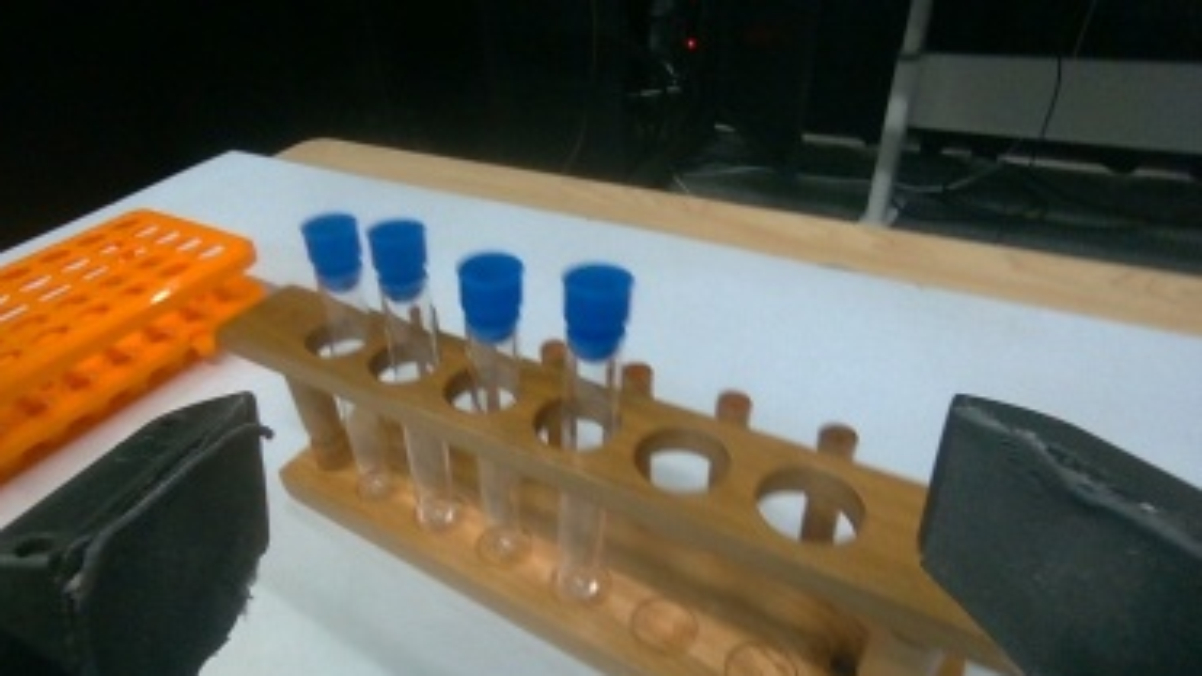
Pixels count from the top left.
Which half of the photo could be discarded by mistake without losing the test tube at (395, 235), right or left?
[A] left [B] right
[B]
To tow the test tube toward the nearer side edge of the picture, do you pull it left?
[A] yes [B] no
[A]
